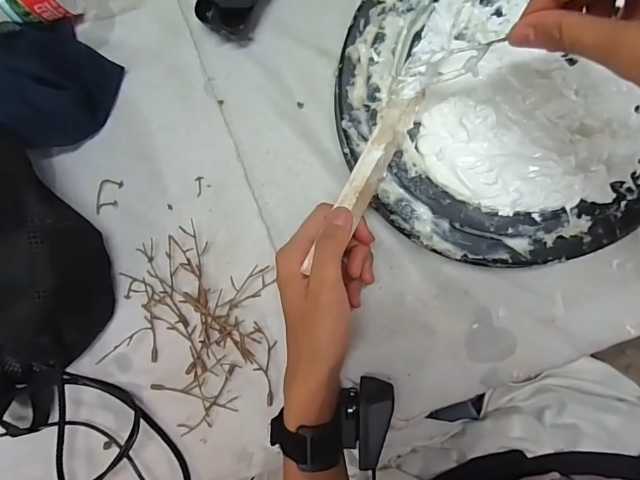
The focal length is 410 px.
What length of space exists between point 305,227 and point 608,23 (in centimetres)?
21.3

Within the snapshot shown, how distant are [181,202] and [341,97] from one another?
171 mm

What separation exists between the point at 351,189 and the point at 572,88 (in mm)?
187

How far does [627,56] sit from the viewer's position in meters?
0.184

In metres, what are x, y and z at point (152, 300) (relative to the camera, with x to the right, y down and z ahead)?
(-0.154, 0.055, 0.380)

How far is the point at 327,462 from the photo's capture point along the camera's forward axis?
319 mm

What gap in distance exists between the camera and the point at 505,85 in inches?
12.14

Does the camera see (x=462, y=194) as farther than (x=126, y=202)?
No

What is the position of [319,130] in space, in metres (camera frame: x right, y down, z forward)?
(-0.001, -0.099, 0.366)

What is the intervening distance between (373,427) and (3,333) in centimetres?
29.9

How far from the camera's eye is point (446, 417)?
0.440 metres

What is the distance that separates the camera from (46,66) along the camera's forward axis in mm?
356

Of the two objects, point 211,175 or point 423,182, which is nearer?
point 423,182

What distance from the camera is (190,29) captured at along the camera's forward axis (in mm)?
371

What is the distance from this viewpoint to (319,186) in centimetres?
36.8

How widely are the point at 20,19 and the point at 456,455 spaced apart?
0.568 m

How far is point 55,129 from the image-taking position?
0.357 metres

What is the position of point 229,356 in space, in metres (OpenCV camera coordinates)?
(-0.083, 0.106, 0.381)

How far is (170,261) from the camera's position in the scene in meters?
0.378

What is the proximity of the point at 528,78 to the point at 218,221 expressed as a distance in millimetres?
281

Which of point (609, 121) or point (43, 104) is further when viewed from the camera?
point (43, 104)
